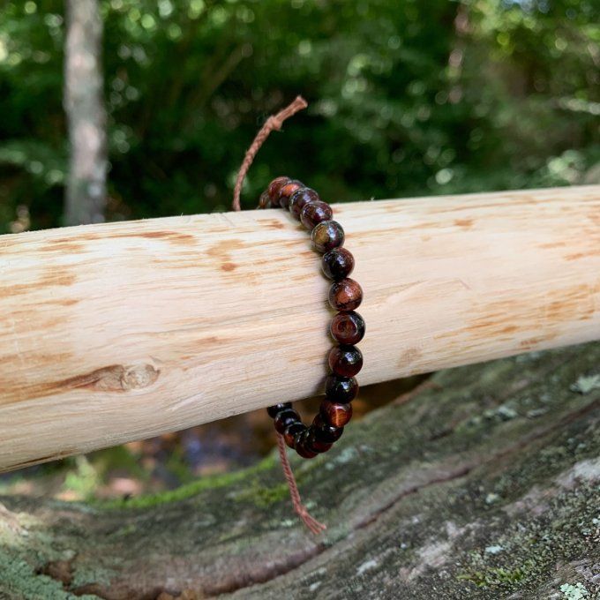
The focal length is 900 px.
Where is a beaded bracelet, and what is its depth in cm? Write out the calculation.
Position in the image: (338, 328)
Edge pixels: (314, 191), (330, 447)
Span in pixels = √((330 − 314)² + (447 − 191)²) = 256 px
Real span ≈ 6.1 cm
Distance = focal length × real span / span in pixels = 900 × 6.1 / 256 = 21.4 cm
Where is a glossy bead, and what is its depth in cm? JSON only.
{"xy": [348, 327], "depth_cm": 20.6}
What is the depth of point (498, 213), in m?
0.238
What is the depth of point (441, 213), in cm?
23.4
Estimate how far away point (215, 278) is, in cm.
20.1
